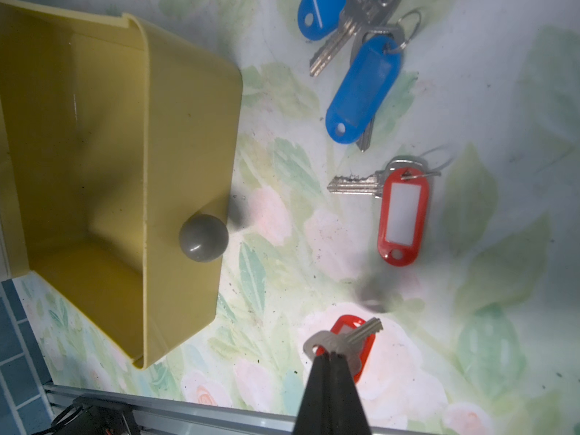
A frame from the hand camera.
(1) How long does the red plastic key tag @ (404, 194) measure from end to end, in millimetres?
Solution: Looks like 49 mm.
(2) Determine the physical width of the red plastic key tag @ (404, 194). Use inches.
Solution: It measures about 0.9 in.
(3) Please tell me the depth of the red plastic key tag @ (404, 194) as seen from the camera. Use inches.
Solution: Estimated at 4.9 in.
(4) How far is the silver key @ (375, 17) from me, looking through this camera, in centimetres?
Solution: Maybe 11.5 cm.
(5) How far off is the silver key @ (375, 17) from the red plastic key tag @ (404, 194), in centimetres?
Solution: 7.9 cm or so.
